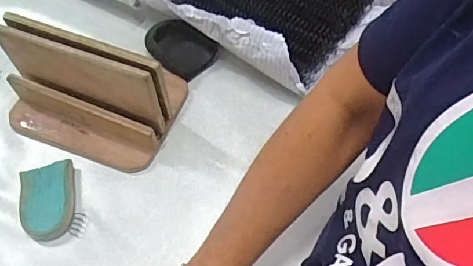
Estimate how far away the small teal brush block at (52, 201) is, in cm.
52.9
